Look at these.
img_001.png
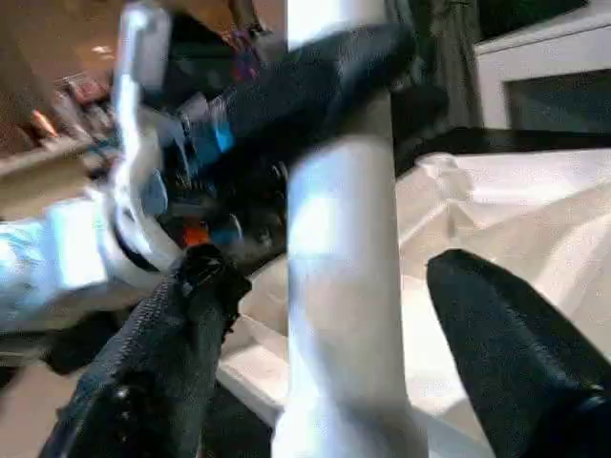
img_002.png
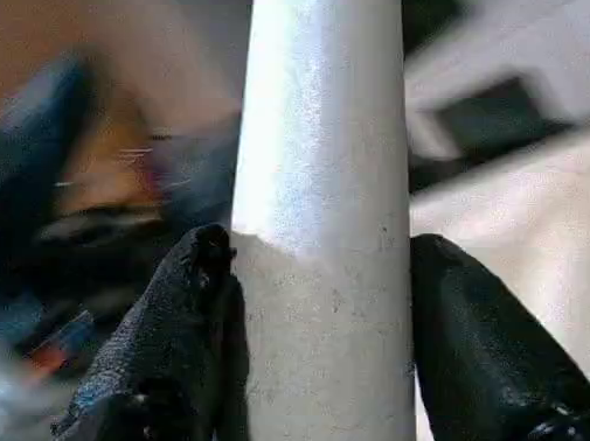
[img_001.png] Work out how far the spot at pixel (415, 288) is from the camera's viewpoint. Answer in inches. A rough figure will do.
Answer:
16 inches.
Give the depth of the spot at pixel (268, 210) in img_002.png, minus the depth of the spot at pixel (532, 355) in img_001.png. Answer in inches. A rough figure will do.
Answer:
1 inch.
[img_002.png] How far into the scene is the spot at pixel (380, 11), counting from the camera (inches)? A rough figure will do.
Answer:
4 inches.
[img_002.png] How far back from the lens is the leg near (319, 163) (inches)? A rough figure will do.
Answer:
4 inches.
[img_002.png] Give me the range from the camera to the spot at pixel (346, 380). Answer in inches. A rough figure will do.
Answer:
3 inches.
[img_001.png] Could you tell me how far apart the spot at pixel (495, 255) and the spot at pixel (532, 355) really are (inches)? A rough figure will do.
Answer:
16 inches.
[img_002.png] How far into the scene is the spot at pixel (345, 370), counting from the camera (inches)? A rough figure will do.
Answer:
3 inches.
